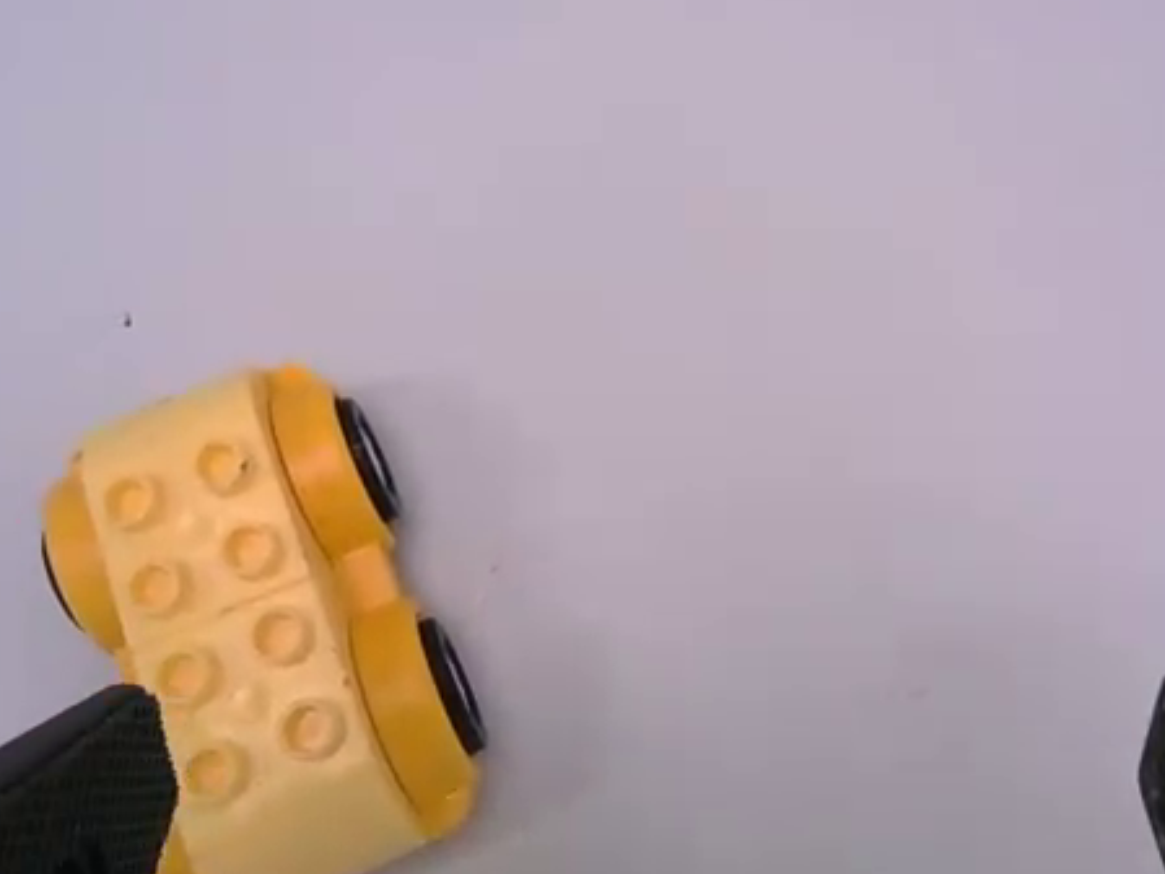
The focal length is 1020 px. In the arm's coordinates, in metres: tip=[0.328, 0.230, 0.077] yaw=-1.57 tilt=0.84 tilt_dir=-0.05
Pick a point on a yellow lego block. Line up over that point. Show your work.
Yellow lego block: at (219, 540)
Where the gripper would land: (623, 759)
Error right in the image ≈ -0.069 m
Error up in the image ≈ 0.034 m
Image right, in the arm's axes = (cos(yaw), sin(yaw)) = (cos(-1.57), sin(-1.57)) = (0.001, -1.000)
Image up, in the arm's axes = (-sin(yaw), cos(yaw)) = (1.000, 0.001)
Move = error right * image right + error up * image up = -0.069 * (0.001, -1.000) + 0.034 * (1.000, 0.001) = (0.034, 0.069) m
Target = tip + move = (0.328, 0.230) + (0.034, 0.069) = (0.362, 0.299) m
Length of the move = sqrt(0.034^2 + 0.069^2) = 0.077 m
Lined up before the move (within 0.02 m)? 0.077 >= 0.02, so no
